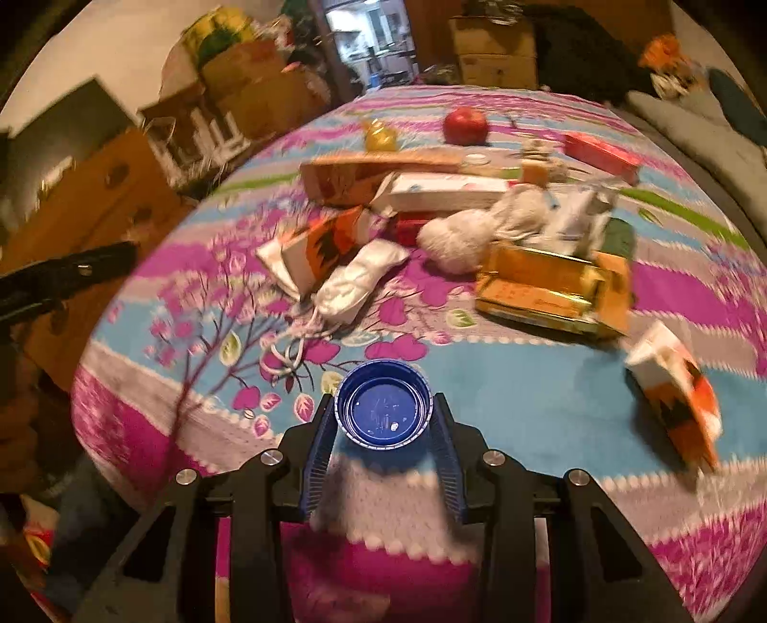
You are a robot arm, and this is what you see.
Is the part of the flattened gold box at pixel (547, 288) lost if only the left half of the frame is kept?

yes

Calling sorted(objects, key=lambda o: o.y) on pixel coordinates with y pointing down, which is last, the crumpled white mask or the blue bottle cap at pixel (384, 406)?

the blue bottle cap

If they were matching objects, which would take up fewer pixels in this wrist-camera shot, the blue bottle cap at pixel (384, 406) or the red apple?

the red apple

